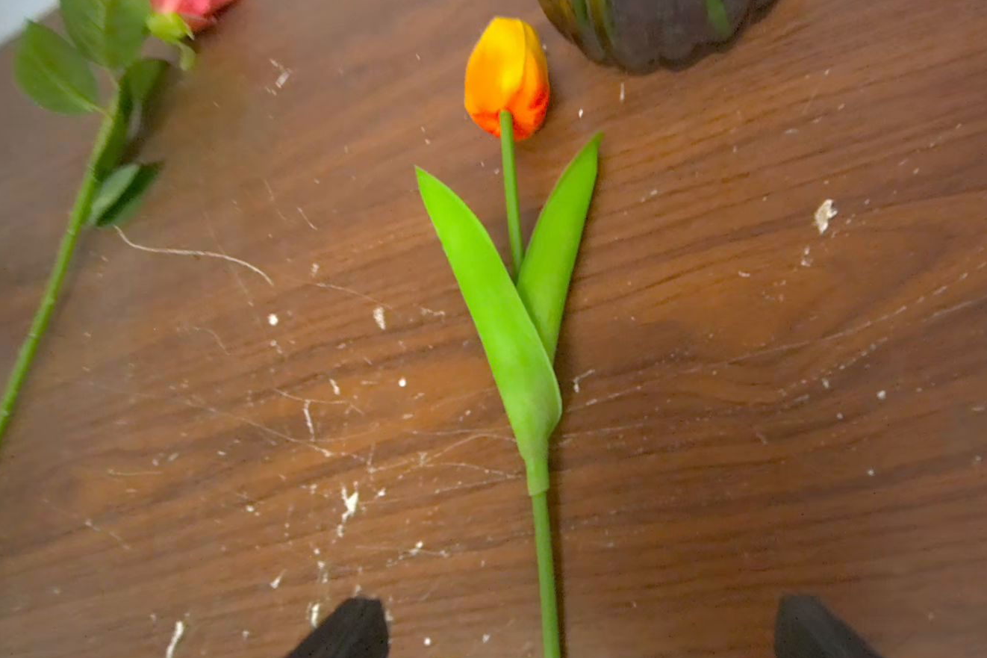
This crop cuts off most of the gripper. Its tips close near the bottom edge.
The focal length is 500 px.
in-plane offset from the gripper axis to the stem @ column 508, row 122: 1.0 in left, 2.8 in up.
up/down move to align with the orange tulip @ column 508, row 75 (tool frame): 3.4 in up.
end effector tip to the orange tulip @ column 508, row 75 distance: 7.1 in.
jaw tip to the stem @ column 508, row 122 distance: 6.6 in.
